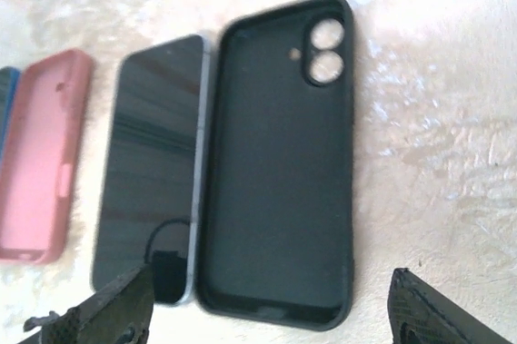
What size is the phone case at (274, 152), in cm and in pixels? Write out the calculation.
Actual span ≈ 15.2 cm
Opposite edges: (274, 10), (274, 322)
Apparent span = 322 - 10 = 312 px
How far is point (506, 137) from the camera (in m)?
0.133
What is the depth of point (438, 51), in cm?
15.2
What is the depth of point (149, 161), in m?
0.201
